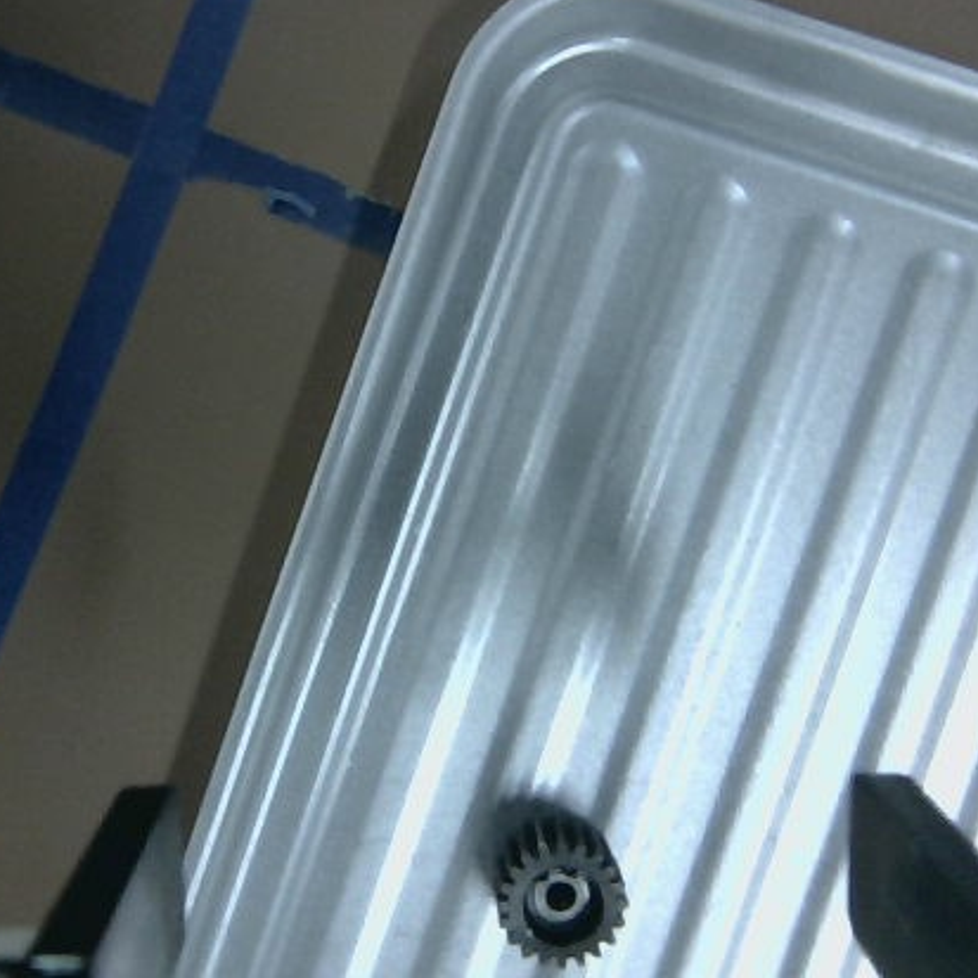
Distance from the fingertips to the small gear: 35 millimetres.
